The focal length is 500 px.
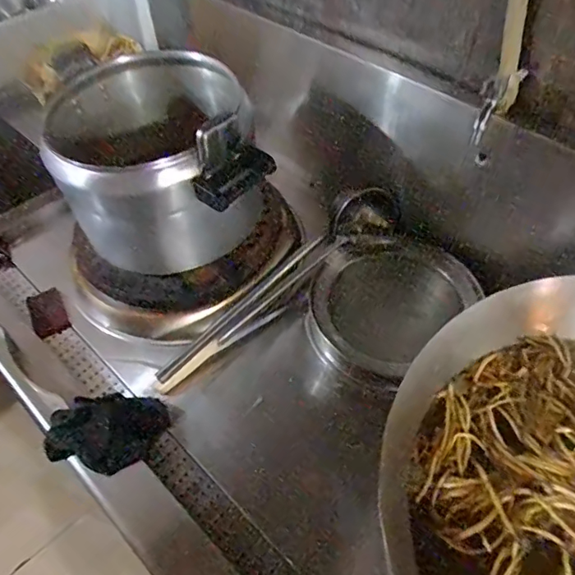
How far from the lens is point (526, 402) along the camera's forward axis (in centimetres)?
62.5

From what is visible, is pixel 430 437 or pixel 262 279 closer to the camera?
pixel 430 437

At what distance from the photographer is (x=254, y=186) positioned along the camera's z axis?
824mm

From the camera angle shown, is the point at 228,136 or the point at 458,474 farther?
the point at 228,136

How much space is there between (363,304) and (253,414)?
29.3 centimetres

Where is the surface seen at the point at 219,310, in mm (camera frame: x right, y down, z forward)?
(-119, 40, 883)

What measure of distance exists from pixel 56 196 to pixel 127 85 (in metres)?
0.269

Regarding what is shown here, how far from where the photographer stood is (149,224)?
0.819m

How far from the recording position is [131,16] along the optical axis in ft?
6.005

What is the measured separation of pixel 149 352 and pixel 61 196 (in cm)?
38.0

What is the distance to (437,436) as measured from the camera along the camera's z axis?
23.29 inches

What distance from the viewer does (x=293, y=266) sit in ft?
3.065

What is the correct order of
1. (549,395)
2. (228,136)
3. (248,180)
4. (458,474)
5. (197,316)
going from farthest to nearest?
(197,316) > (248,180) > (228,136) > (549,395) > (458,474)

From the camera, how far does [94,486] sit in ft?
2.388

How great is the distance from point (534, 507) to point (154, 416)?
531 millimetres

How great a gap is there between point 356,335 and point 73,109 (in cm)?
68.5

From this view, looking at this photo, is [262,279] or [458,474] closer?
[458,474]

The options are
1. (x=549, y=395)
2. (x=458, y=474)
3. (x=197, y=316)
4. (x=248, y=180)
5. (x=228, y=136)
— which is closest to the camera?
(x=458, y=474)

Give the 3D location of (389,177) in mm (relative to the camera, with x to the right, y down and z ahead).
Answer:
(195, -209, 953)

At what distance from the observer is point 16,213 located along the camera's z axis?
3.071 ft

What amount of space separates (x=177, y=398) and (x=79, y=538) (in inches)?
32.93

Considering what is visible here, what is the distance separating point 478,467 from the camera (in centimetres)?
57.3

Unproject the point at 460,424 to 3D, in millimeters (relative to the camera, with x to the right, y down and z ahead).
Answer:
(208, 165, 602)
